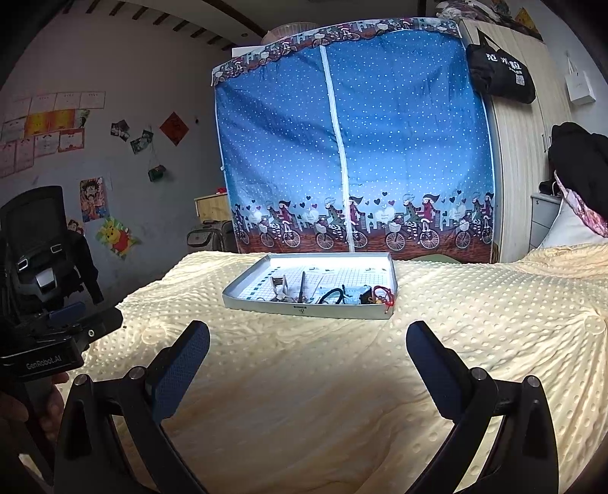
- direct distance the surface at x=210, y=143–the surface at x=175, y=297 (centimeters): 290
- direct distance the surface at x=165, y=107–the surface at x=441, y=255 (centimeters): 303
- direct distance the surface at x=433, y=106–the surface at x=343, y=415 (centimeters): 120
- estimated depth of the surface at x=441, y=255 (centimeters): 102
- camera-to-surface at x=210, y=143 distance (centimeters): 268
